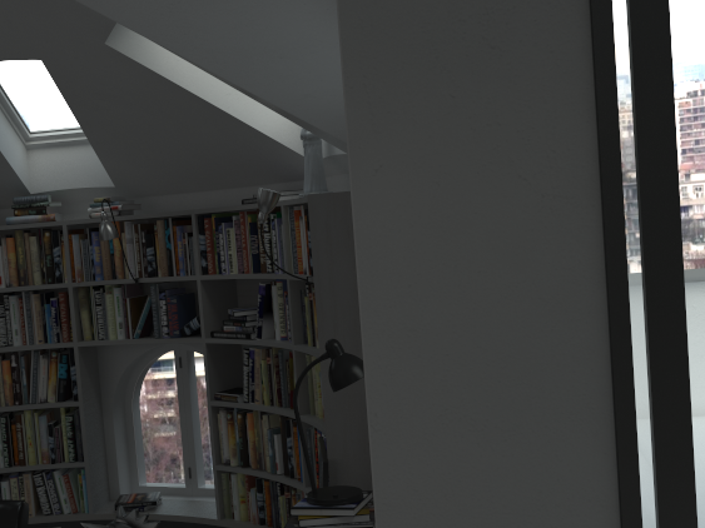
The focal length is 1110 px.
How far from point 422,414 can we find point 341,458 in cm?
265

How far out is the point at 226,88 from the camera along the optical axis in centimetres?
584

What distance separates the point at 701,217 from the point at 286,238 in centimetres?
1371

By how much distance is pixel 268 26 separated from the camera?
3.69 metres

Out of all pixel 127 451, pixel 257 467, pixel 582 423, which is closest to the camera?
pixel 582 423

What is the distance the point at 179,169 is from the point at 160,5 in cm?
325

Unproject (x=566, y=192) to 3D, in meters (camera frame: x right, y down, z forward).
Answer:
(0.45, -0.15, 2.35)

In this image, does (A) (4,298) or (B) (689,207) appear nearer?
(A) (4,298)

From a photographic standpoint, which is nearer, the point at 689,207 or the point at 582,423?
the point at 582,423

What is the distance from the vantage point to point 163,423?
1085 inches

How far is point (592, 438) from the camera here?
237 centimetres

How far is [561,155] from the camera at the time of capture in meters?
2.35

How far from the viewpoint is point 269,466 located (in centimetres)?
632

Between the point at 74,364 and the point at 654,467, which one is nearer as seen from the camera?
the point at 654,467

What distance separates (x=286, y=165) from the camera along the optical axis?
626cm

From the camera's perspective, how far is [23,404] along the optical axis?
7.01 meters

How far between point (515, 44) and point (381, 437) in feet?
2.90

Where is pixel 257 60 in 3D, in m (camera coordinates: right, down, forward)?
(-0.33, -0.71, 3.88)

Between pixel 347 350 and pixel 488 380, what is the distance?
2600 mm

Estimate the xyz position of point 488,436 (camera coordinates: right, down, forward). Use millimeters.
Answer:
(293, 371, 2397)

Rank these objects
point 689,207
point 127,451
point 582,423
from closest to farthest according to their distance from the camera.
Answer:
point 582,423
point 127,451
point 689,207

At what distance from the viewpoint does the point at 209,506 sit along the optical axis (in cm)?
700

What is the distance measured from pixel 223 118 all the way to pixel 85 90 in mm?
851
